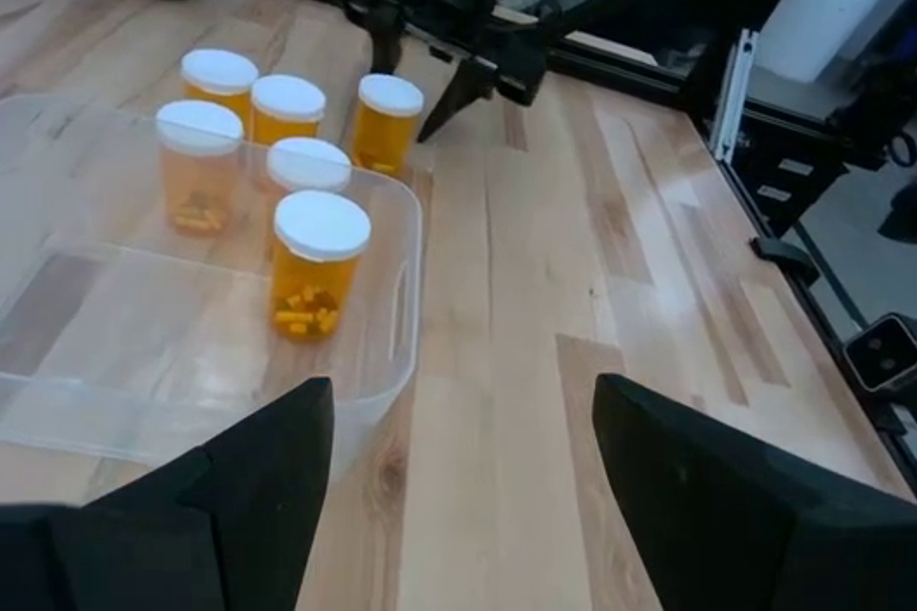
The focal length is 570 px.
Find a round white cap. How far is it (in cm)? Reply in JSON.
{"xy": [287, 98], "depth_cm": 34.2}
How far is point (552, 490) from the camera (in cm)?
27.7
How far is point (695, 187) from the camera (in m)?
0.563
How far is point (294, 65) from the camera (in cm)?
51.5
